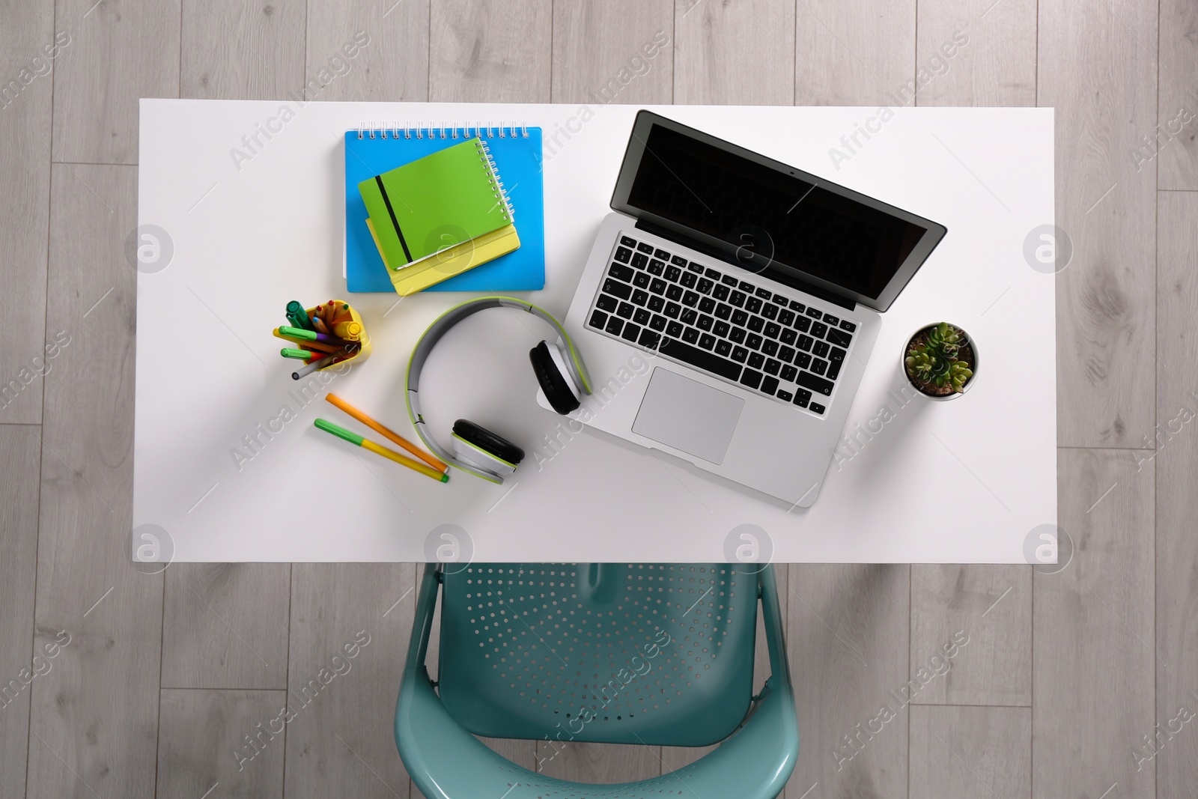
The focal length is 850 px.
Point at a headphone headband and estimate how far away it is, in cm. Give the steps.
Pixel: (442, 329)
Edge pixels: (409, 403), (550, 315)
Size in the image = √((550 - 409)² + (403 - 315)²) = 166 px
Actual size ≈ 17.6 cm
Depth = focal length · actual size / size in the image = 850 · 17.6 / 166 = 90.1 cm
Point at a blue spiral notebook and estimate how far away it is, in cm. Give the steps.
Pixel: (419, 145)
Edge pixels: (345, 191), (544, 215)
Size in the image = √((544 - 345)² + (215 - 191)²) = 200 px
Actual size ≈ 21.9 cm
Depth = focal length · actual size / size in the image = 850 · 21.9 / 200 = 93.1 cm
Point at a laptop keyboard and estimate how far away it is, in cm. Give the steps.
Pixel: (722, 325)
Edge pixels: (604, 279), (841, 368)
Size in the image = √((841 - 604)² + (368 - 279)²) = 253 px
Actual size ≈ 26.8 cm
Depth = focal length · actual size / size in the image = 850 · 26.8 / 253 = 90.0 cm
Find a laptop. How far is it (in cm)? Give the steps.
Pixel: (734, 308)
Edge pixels: (728, 143), (742, 484)
Size in the image = √((742 - 728)² + (484 - 143)²) = 341 px
Actual size ≈ 36.1 cm
Depth = focal length · actual size / size in the image = 850 · 36.1 / 341 = 90.0 cm
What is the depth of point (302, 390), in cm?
91.1
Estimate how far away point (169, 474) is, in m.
0.905
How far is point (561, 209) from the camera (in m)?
0.930
